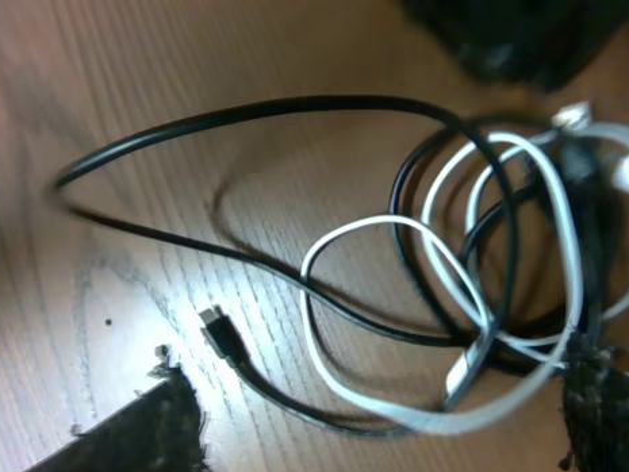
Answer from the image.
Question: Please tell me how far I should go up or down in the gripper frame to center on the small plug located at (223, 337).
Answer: down by 7 cm

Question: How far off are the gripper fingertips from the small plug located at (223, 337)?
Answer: 15 cm

